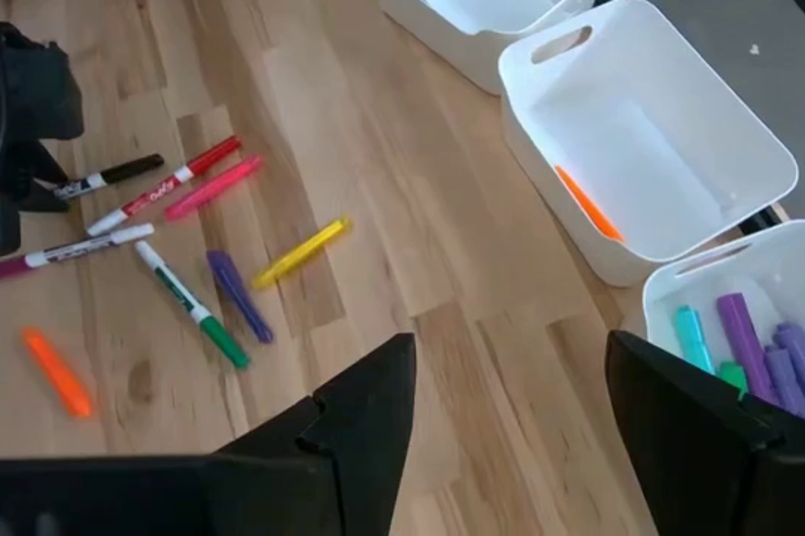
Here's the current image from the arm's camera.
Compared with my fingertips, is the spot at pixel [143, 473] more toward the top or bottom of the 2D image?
bottom
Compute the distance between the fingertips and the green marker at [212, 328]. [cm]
31.3
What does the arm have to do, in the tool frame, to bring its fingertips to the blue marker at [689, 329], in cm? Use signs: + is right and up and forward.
(14.5, -10.4, 20.9)
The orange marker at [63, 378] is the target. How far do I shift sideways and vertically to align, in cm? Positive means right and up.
(-29.8, -13.6)
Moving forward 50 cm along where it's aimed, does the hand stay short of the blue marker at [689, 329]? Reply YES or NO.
NO
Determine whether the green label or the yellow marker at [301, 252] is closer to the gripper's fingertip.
yellow marker
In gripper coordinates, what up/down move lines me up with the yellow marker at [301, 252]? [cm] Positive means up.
-6.3
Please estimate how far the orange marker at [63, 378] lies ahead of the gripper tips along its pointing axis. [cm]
19.3
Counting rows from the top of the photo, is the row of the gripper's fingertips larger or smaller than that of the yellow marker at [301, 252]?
larger
